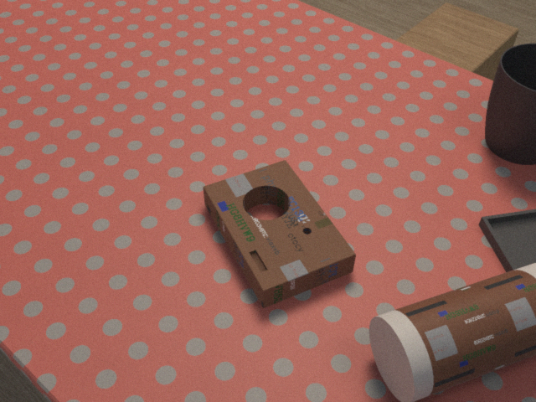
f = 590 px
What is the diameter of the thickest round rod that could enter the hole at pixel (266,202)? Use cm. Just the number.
4.4
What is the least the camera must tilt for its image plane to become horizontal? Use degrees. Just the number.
44
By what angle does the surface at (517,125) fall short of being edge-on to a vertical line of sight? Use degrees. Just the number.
5
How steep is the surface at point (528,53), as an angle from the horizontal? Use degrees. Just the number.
90
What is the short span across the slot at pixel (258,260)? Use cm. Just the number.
0.7
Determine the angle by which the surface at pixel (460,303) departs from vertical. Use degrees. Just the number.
74
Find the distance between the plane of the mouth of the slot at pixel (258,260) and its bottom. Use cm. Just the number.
0.4
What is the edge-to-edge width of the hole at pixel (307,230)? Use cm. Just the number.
0.8
